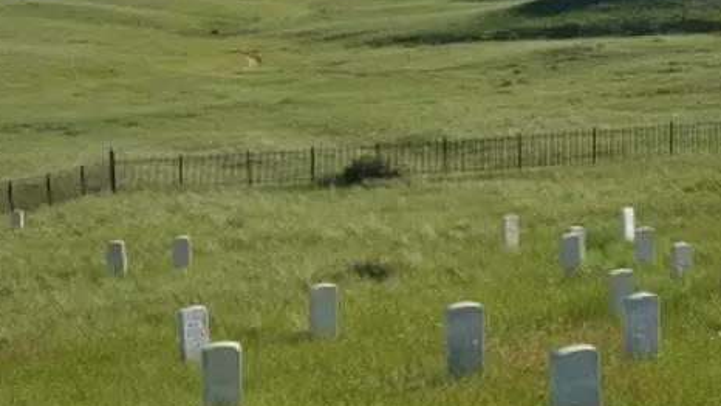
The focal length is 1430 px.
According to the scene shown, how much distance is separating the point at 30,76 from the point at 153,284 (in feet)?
186

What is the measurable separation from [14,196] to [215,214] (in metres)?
10.5

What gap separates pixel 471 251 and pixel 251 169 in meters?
18.3

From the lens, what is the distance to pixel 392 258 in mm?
19466

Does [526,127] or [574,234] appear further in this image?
[526,127]

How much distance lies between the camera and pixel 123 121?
5269cm

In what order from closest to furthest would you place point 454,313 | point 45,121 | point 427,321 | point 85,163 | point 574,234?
1. point 454,313
2. point 427,321
3. point 574,234
4. point 85,163
5. point 45,121

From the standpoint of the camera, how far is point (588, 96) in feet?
172

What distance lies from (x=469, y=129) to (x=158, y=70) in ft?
119

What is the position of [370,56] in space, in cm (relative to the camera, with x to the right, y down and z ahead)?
(54, -774, 7583)

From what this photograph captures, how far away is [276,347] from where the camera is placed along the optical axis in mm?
13554

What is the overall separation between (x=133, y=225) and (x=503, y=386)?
17.1 m

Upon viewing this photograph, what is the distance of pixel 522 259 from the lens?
1945 cm

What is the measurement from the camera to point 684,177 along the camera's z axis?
30.0 m

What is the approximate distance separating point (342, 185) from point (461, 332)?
23.0 m

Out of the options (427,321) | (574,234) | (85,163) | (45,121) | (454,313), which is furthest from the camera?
(45,121)

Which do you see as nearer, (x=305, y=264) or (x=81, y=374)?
(x=81, y=374)

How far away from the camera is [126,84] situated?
68179 millimetres

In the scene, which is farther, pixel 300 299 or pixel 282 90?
pixel 282 90

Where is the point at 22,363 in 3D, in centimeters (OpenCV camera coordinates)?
(-315, 149, 1357)

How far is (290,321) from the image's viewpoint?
15075 millimetres

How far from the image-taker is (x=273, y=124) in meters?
50.5

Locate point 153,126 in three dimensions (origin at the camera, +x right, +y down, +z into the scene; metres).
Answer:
(-7.31, -2.72, 51.19)
